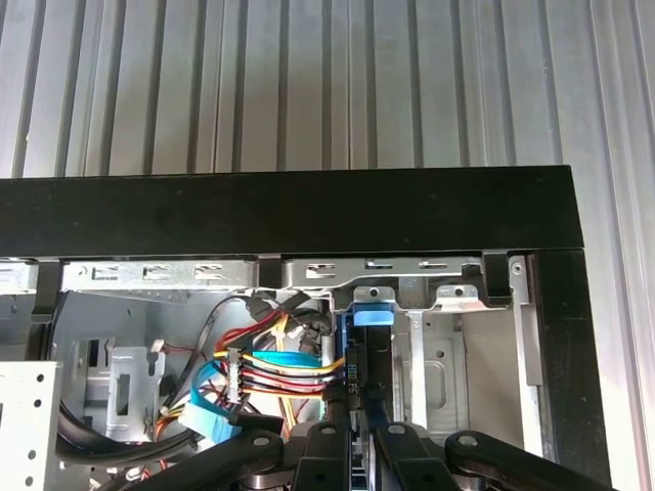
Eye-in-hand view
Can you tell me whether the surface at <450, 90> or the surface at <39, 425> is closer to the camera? the surface at <39, 425>
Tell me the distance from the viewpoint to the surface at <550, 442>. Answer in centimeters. 14.9 centimetres
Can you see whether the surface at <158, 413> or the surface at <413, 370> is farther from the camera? the surface at <158, 413>
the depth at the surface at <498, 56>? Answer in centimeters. 36.7 centimetres
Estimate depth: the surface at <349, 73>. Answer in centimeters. 36.9 centimetres
